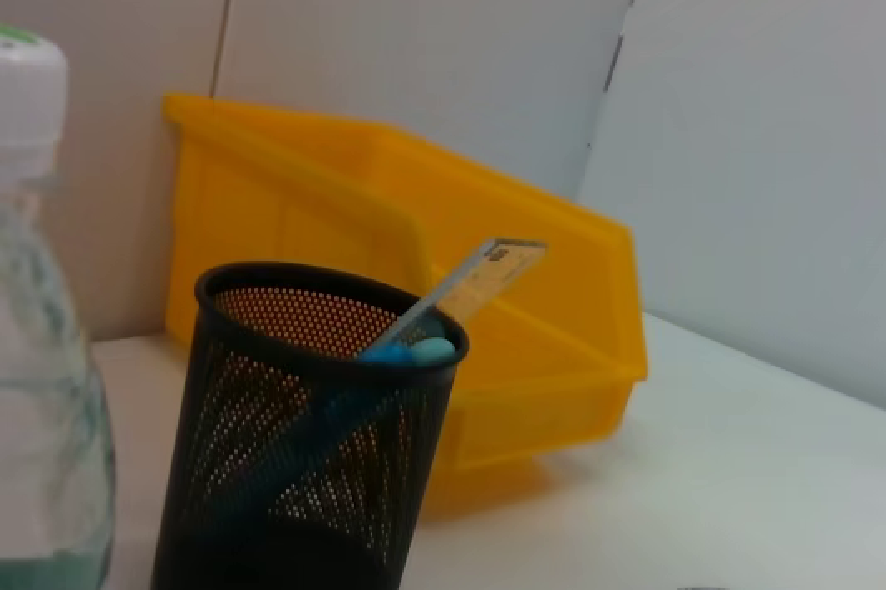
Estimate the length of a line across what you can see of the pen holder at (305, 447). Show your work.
True size ≈ 7.5 cm
Opposite edges: (175, 450), (425, 488)
Size in the image = √((425 − 175)² + (488 − 450)²) = 253 px
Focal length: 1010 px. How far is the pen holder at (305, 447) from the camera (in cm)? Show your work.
Distance from the camera = focal length × true size / size in the image = 1010 × 7.5 / 253 = 29.9 cm
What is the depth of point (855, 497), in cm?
58.1
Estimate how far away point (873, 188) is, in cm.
75.8
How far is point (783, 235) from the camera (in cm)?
79.4
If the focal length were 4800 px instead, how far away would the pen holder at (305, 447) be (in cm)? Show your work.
Distance from the camera = focal length × true size / size in the image = 4800 × 7.5 / 253 = 142.3 cm
